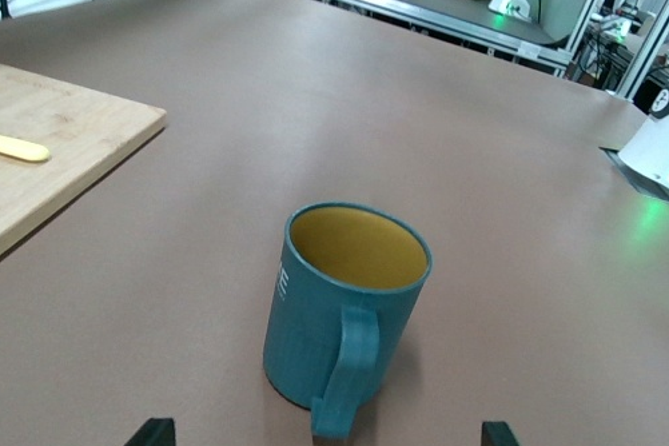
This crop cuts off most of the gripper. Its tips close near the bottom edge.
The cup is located 9.2 centimetres from the end effector's fingertips.
